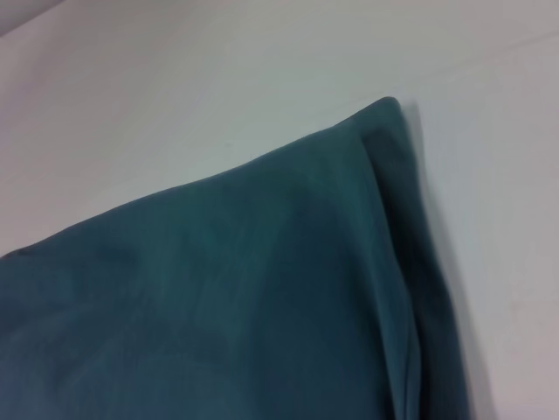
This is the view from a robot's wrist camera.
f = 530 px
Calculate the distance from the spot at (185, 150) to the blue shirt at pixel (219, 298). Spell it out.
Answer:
eighteen centimetres
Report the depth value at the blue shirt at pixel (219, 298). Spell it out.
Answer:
thirty-one centimetres
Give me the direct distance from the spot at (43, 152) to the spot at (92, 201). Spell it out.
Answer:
seventeen centimetres
